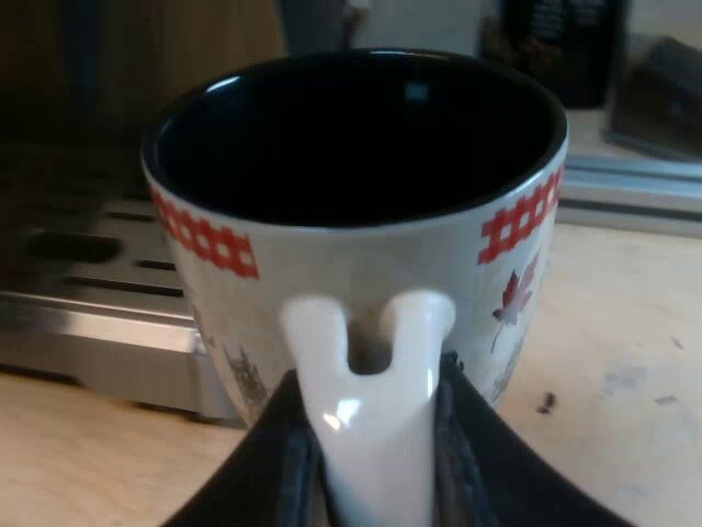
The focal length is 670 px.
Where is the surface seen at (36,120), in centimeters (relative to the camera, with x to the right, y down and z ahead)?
(-19.6, -9.4, 40.8)

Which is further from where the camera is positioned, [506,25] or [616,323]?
[506,25]

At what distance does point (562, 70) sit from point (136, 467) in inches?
15.72

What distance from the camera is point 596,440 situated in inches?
12.69

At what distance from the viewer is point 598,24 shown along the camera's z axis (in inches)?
18.76

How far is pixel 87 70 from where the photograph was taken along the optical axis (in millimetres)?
382

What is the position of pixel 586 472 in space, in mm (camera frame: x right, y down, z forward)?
(104, 91, 311)

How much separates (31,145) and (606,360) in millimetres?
364

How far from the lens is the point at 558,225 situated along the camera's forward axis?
438 mm

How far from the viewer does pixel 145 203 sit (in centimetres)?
39.2

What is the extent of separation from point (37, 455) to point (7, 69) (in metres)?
0.216

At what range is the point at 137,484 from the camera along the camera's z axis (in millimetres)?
326

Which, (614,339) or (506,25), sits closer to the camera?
(614,339)

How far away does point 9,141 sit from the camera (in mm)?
420

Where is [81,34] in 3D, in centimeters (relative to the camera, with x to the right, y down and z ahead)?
(-15.1, -13.1, 36.7)

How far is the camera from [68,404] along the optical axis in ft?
1.196

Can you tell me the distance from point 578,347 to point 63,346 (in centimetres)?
26.4

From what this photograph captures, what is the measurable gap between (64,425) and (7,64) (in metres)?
0.206

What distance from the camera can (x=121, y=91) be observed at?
390 millimetres

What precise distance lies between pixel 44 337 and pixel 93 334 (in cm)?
2.9
